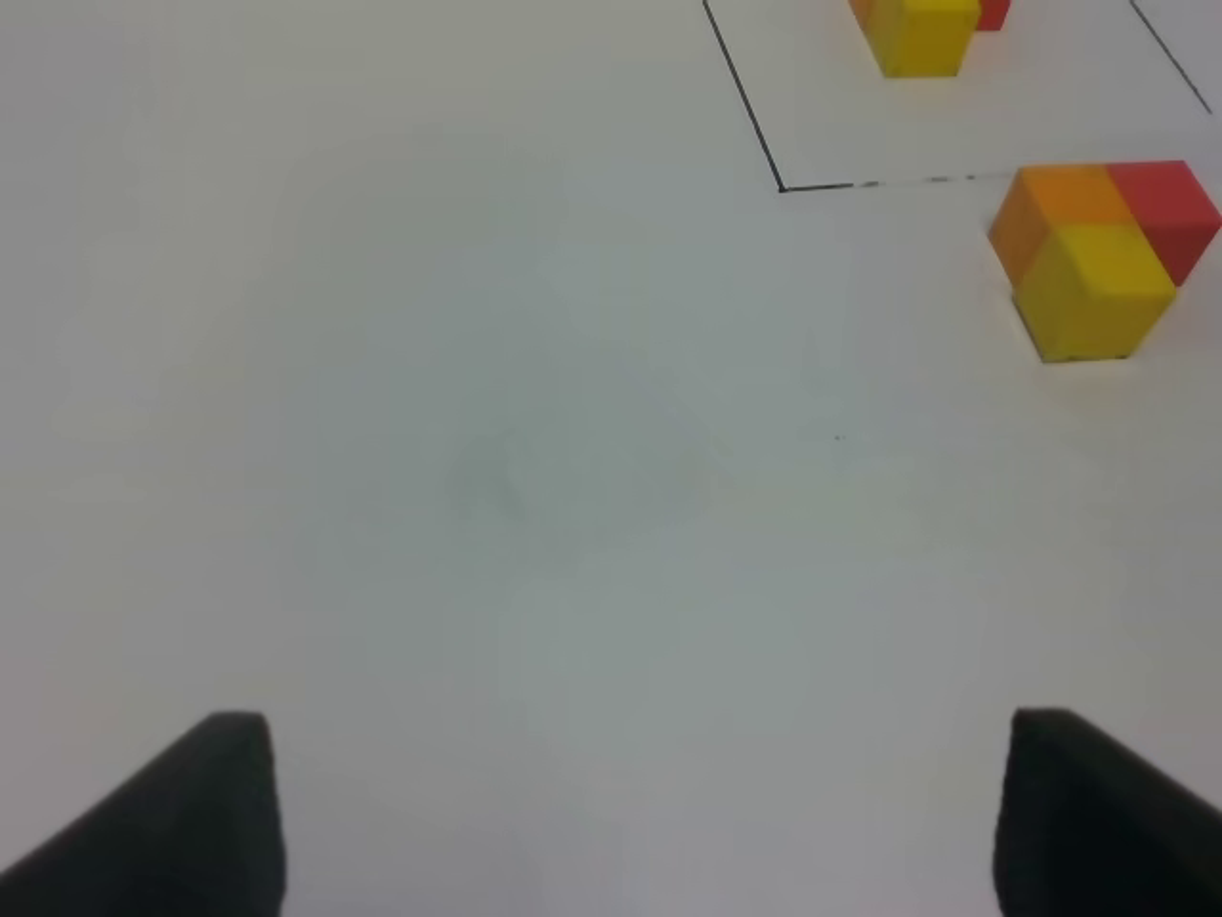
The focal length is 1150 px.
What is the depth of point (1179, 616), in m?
0.415
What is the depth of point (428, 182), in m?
0.522
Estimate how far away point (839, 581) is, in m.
0.411
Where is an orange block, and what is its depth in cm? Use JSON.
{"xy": [1051, 199], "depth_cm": 49.2}
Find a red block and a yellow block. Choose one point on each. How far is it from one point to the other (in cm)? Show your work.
Red block: pixel (1165, 195), depth ≈ 49.3 cm
Yellow block: pixel (1096, 287), depth ≈ 45.7 cm
Difference across the image ≈ 6.2 cm
Depth difference = 49.3 - 45.7 = 3.6 cm
Distance = √(difference across the image² + depth difference²) = √(6.2² + 3.6²) = 7.2 cm
